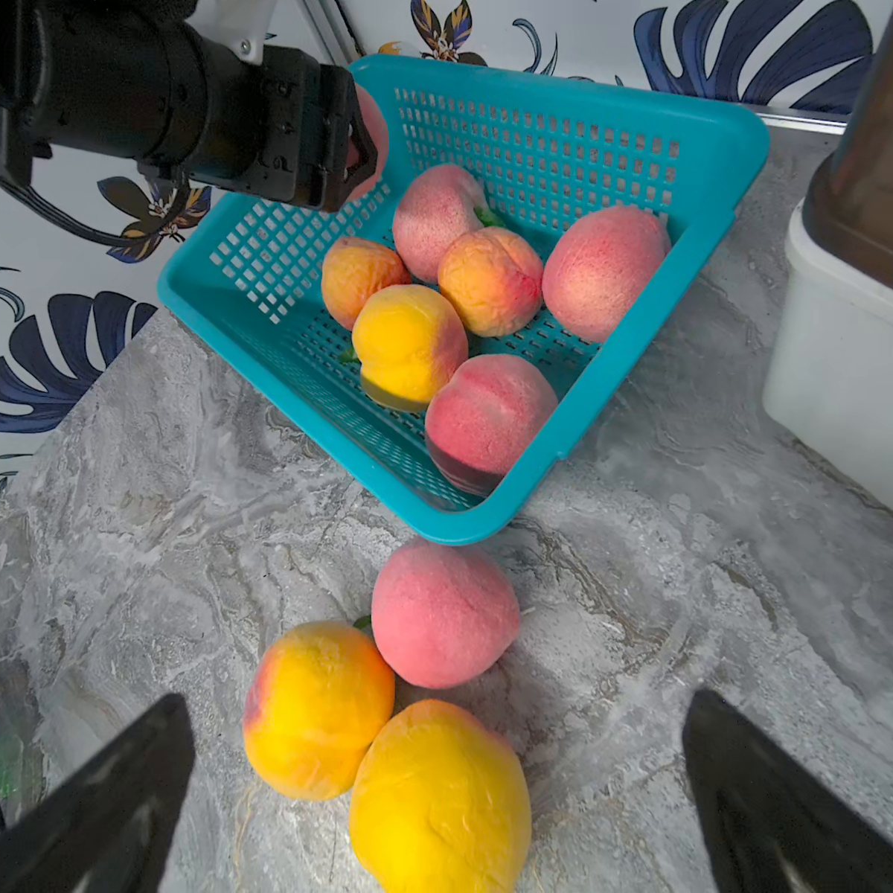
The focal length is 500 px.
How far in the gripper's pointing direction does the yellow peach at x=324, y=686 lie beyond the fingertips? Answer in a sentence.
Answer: Measured along the approach axis, the fingertips are short of the yellow peach at x=324, y=686 by 106 millimetres.
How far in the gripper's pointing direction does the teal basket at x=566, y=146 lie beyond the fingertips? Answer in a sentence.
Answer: Measured along the approach axis, the fingertips are short of the teal basket by 324 millimetres.
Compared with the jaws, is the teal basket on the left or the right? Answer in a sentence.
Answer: To center on the teal basket, the arm must translate right.
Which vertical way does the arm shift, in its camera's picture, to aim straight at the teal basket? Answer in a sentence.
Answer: In image space, the end effector points at the teal basket after moving up.
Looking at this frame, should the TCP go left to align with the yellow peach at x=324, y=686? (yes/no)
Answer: Yes
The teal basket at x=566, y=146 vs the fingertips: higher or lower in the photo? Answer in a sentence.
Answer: The teal basket at x=566, y=146 is higher in the photo.
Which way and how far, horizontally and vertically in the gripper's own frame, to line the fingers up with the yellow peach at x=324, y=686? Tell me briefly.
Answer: Move 60 millimetres left and 125 millimetres down.
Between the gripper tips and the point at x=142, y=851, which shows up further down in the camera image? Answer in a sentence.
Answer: In the camera image, the point at x=142, y=851 appears further down.
